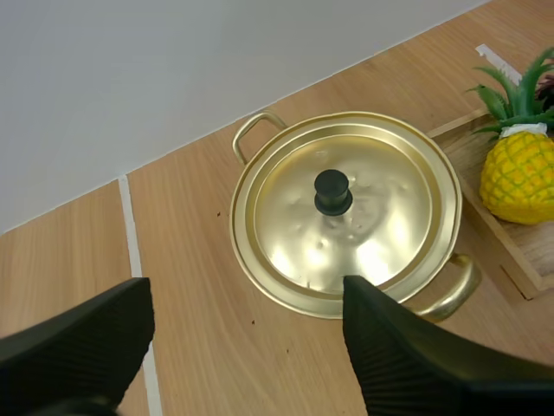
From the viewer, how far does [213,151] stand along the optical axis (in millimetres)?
408

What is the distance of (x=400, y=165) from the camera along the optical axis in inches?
9.99

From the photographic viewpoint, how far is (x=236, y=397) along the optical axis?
276mm

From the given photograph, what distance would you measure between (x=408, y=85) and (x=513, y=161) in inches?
6.91

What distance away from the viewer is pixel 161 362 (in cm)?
30.5

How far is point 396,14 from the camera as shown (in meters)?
0.374

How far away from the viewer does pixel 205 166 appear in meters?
0.400

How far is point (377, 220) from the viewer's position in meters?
0.236

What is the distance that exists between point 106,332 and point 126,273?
29.7cm

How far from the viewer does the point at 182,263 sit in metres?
0.348

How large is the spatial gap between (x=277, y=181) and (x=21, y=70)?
0.785 feet

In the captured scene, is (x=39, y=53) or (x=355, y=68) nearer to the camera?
(x=39, y=53)

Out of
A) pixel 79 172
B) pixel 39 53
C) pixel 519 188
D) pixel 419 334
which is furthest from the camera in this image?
pixel 79 172

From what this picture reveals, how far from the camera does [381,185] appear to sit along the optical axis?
248 millimetres

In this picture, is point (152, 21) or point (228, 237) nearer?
point (152, 21)

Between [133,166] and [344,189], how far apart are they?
306 millimetres

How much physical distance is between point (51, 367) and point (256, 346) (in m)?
0.239

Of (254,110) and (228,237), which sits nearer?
(228,237)

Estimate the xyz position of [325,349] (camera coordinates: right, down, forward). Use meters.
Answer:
(0.035, 0.117, 0.275)

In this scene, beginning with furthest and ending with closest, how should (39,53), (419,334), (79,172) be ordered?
(79,172) → (39,53) → (419,334)

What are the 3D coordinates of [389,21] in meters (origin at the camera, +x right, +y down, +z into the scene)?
(0.120, -0.211, 0.378)

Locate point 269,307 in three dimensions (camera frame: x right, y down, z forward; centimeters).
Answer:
(-1.2, 9.0, 30.3)

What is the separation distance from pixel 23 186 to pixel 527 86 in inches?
20.14
